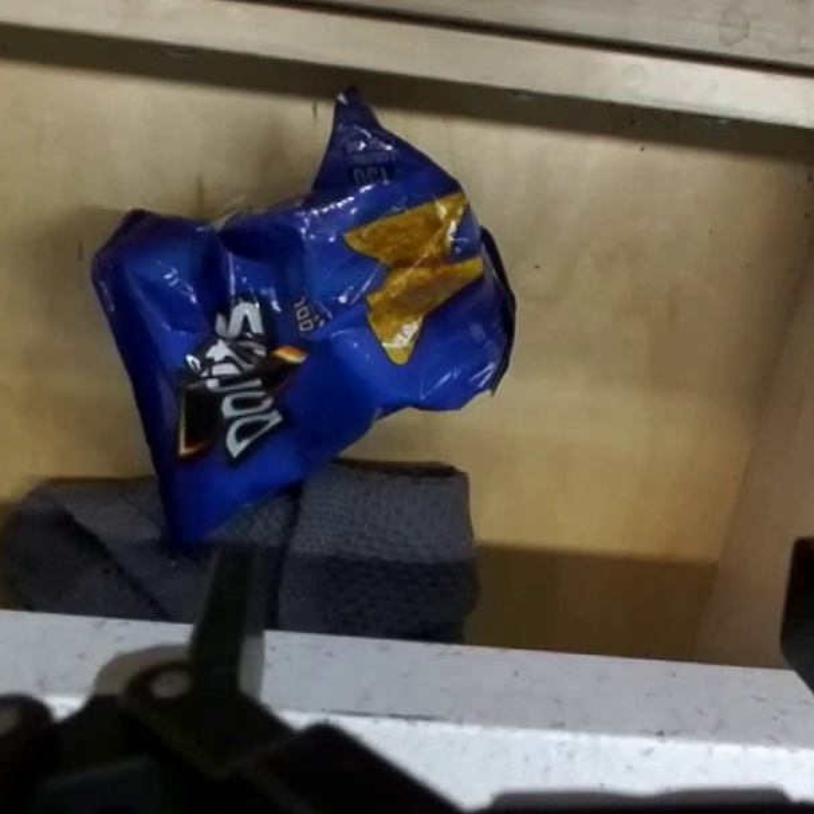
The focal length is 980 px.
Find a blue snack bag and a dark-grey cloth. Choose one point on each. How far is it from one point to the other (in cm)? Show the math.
Blue snack bag: pixel (311, 317), depth ≈ 29.1 cm
Dark-grey cloth: pixel (360, 538), depth ≈ 34.3 cm
Difference across the image ≈ 7.0 cm
Depth difference = 34.3 − 29.1 = 5.2 cm
Distance = √(difference across the image² + depth difference²) = √(7.0² + 5.2²) = 8.7 cm
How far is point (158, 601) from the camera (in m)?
0.331
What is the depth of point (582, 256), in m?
0.344
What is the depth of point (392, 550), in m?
0.345
